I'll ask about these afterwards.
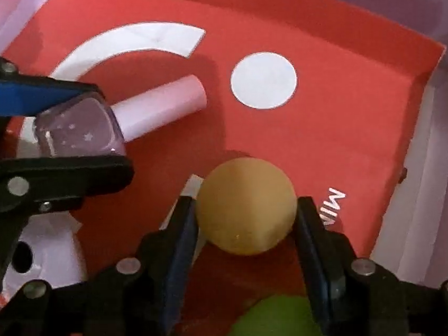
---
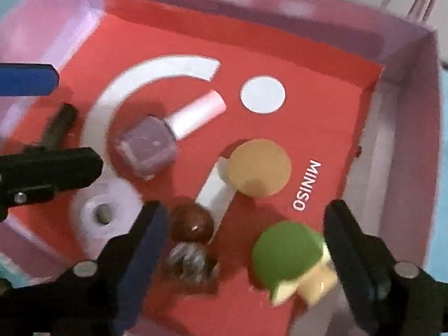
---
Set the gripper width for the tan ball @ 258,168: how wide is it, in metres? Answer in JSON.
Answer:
{"estimate_m": 0.039}
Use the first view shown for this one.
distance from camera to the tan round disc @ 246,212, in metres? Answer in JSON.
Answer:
{"estimate_m": 0.113}
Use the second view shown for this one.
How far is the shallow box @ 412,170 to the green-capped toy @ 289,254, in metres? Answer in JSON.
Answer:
{"estimate_m": 0.083}
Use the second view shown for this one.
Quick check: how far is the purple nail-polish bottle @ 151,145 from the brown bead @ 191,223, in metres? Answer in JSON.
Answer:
{"estimate_m": 0.058}
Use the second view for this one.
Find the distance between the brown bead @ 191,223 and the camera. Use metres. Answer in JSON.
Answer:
{"estimate_m": 0.171}
